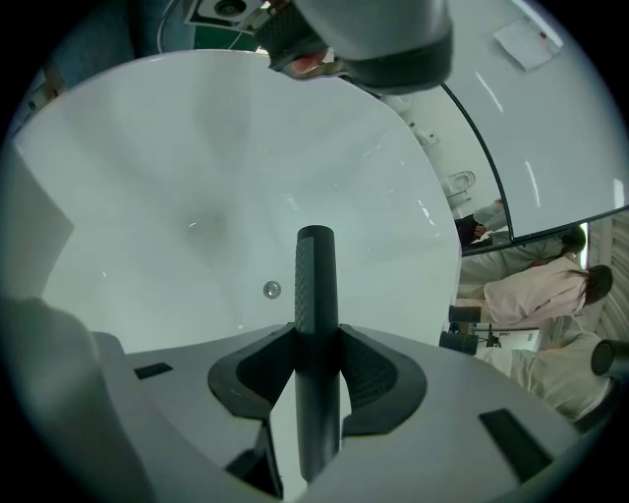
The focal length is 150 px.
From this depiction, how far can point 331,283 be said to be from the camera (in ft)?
0.352

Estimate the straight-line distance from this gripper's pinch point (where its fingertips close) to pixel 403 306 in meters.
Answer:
0.362

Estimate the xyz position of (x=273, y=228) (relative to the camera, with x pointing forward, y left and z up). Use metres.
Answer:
(0.554, 0.168, 0.097)

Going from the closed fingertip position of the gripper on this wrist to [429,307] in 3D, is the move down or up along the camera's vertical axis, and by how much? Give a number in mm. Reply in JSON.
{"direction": "down", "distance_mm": 86}

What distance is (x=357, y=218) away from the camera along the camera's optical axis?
69.3 cm

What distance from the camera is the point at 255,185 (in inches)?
20.71

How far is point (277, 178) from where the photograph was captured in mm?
563

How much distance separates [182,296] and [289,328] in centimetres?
47.5

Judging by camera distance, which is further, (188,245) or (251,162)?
(251,162)

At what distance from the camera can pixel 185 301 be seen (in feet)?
1.164

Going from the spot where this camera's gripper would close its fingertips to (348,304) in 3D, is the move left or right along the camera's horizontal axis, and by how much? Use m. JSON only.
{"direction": "right", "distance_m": 0.105}

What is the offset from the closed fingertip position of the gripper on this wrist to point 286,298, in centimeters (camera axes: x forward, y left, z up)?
(43.6, 11.0, -11.6)

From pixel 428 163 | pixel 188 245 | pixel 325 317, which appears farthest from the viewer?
pixel 428 163

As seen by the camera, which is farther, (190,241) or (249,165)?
(249,165)

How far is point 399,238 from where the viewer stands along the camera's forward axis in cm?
64.0

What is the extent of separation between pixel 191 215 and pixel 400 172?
84.1 cm

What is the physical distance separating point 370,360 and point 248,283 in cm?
49.5

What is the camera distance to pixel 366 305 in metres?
0.420

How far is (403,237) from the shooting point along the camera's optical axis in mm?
631

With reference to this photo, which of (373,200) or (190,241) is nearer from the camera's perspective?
(190,241)

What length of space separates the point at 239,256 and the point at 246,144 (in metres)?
0.435

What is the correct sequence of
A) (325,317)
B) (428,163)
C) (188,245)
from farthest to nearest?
(428,163), (188,245), (325,317)

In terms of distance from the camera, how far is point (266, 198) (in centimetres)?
55.0

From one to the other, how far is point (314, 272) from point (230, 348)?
0.072m

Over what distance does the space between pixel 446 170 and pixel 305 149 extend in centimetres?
330.4

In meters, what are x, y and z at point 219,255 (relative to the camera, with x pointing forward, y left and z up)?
(0.439, 0.323, -0.007)

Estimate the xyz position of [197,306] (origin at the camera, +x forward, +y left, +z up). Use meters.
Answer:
(0.373, 0.374, -0.163)
